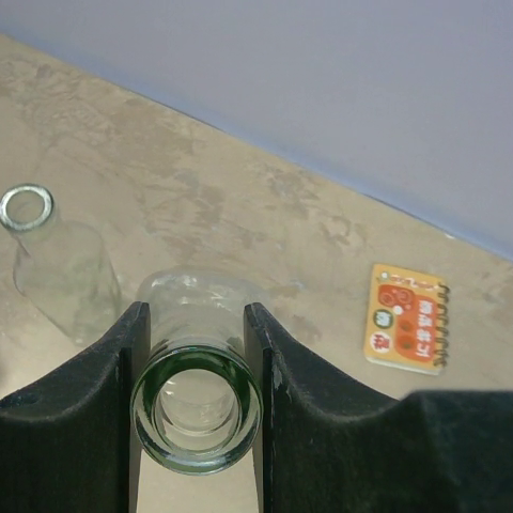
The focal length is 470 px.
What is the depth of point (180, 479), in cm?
43.4
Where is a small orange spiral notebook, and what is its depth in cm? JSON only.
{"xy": [406, 331], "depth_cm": 48.6}
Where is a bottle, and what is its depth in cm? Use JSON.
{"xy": [196, 398], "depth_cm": 11.8}
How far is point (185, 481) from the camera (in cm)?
43.4
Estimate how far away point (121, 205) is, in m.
0.534
